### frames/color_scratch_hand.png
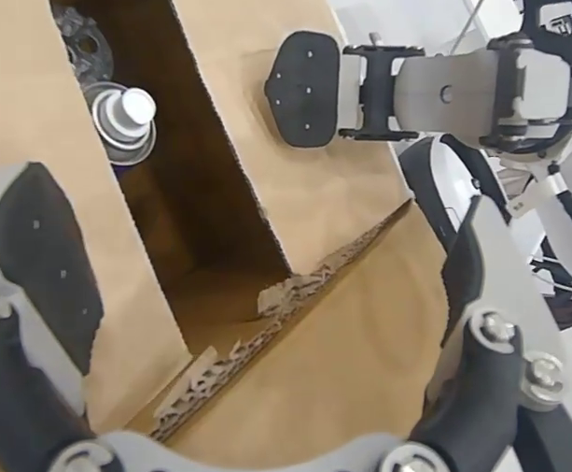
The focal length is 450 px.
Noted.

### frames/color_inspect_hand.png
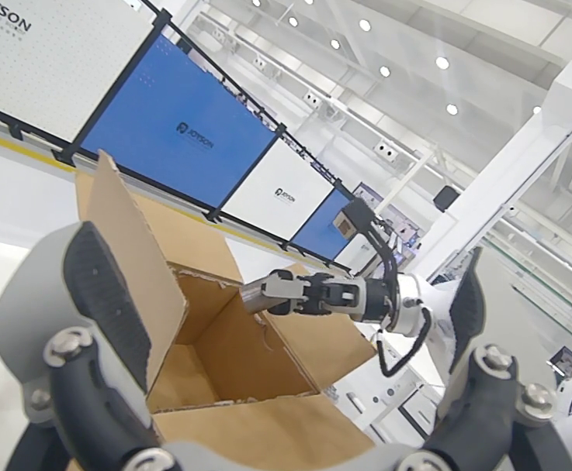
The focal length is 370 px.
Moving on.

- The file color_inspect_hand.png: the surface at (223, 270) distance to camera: 25.6 inches
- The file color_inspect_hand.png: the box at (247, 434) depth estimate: 14.0 inches
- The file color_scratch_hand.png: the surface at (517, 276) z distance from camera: 3.8 inches
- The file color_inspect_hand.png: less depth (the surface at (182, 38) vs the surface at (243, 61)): The surface at (182, 38)
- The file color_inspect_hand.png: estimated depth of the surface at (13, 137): 87.6 inches
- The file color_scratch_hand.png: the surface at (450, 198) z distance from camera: 71.9 inches
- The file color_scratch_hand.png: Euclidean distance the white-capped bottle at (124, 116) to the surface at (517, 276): 6.4 inches
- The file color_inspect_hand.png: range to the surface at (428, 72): 339.3 inches
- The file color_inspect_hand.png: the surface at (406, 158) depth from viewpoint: 348.7 inches
